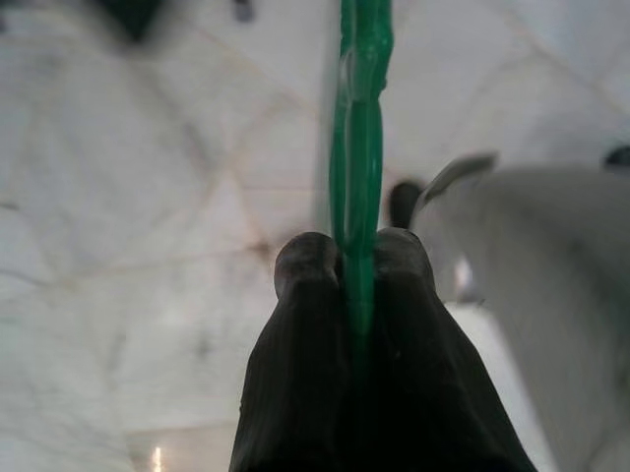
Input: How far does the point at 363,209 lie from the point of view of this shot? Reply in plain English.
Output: The estimated depth of the point at 363,209 from the camera is 7.4 cm.
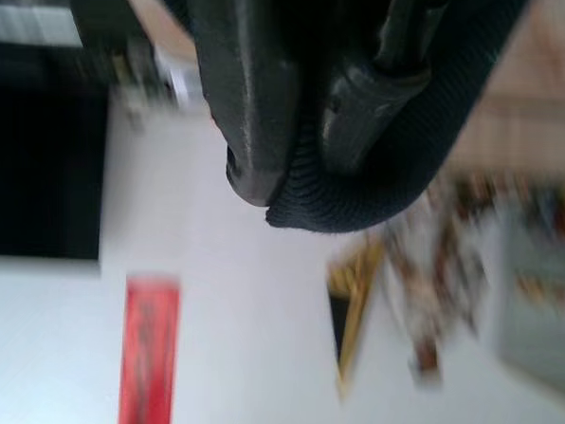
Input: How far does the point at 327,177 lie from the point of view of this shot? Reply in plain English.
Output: The estimated depth of the point at 327,177 from the camera is 7.4 cm.
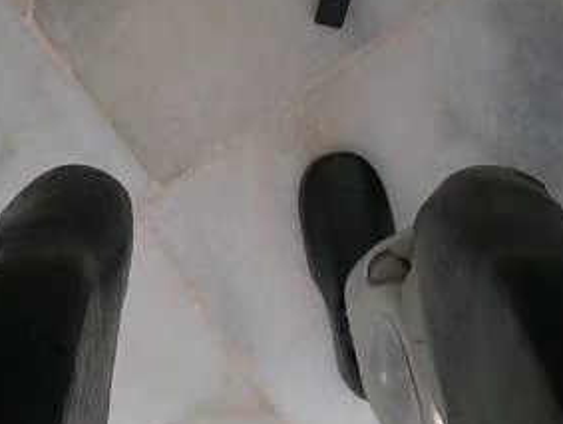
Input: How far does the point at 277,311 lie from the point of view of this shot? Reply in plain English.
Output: The estimated depth of the point at 277,311 from the camera is 62.7 cm.
